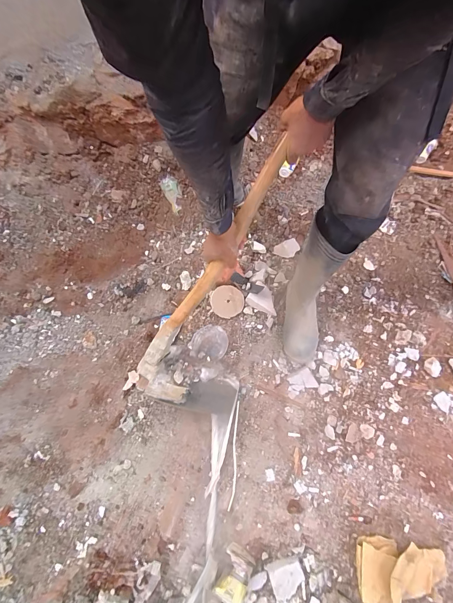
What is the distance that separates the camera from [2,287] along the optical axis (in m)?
1.07

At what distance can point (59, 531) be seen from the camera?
72.8 cm

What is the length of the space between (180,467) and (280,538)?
0.929 feet

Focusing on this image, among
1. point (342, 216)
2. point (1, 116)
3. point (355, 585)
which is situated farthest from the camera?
point (1, 116)

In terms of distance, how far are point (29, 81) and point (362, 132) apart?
114.1 cm

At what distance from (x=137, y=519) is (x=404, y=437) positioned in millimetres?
696

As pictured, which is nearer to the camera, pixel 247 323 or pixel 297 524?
pixel 297 524

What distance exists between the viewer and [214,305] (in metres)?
0.97

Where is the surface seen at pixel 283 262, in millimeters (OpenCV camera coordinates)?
(199, -135, 1055)

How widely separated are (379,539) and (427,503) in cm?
15.6

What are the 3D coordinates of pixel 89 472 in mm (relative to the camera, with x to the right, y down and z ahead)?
(-354, 442, 789)

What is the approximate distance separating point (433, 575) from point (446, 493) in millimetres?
170

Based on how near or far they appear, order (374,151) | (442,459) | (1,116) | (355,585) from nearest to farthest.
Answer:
(374,151) → (355,585) → (442,459) → (1,116)

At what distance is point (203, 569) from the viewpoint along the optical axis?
0.68 metres

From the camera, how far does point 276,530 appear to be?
712 mm

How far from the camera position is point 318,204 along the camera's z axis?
1.17 metres

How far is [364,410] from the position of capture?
81.2 cm

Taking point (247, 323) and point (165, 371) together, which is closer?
point (165, 371)

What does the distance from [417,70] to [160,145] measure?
979 millimetres

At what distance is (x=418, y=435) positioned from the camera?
0.79 m

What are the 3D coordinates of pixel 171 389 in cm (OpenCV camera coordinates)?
(-14.5, 23.4, 80.7)

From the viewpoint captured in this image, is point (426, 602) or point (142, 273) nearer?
point (426, 602)

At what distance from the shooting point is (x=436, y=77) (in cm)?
39.6
